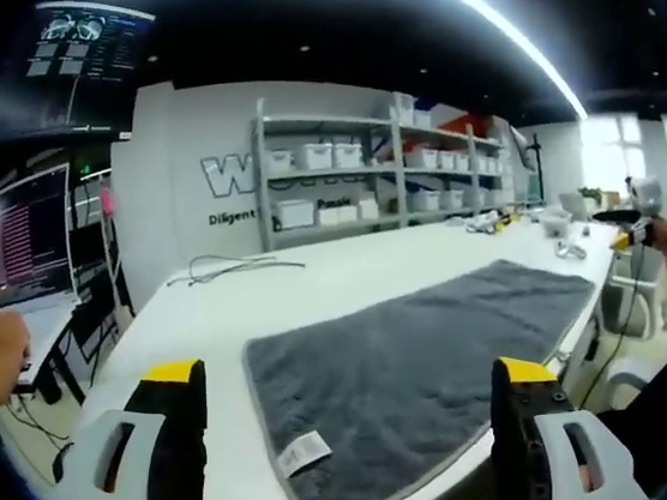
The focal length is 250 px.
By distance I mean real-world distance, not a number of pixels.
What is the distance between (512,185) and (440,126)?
1874 mm

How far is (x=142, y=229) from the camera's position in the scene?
2.039 m

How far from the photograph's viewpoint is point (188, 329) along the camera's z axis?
0.466m

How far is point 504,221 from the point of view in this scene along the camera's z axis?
1.181 meters

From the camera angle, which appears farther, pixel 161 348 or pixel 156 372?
pixel 161 348

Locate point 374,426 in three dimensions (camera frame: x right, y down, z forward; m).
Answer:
(0.039, 0.176, 0.208)

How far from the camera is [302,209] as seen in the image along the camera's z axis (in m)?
2.605

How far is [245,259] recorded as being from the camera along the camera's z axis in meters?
1.126

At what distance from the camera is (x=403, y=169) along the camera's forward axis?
2.782m

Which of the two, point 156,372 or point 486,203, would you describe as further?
point 486,203

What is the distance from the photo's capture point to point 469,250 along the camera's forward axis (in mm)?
855

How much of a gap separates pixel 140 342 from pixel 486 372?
61.8cm

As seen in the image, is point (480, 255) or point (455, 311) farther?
point (480, 255)

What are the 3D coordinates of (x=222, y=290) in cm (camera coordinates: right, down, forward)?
(-33.2, 12.0, 70.5)

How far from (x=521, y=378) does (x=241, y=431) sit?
27.1cm

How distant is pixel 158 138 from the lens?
199.1 centimetres

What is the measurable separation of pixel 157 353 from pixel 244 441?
289 millimetres

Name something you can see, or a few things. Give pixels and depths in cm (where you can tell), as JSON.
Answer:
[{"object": "white bench", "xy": [199, 313], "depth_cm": 54.9}, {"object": "shelf", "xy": [367, 181], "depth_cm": 328.2}, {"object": "grey towel", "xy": [421, 355], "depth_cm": 31.4}, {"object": "small white label", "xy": [304, 451], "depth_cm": 18.1}, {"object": "monitor", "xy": [22, 235]}, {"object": "loose cable", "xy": [223, 267]}]
